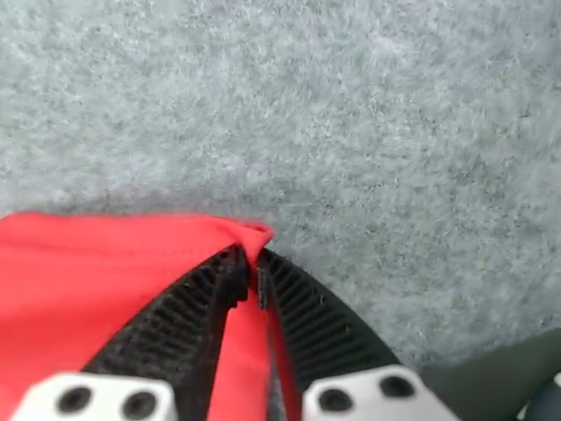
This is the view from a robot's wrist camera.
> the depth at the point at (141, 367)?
0.08 m.
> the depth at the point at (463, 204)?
0.15 m.
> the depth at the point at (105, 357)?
0.08 m.
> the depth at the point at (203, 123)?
0.15 m.
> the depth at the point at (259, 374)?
0.14 m.
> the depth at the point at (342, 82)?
0.15 m.
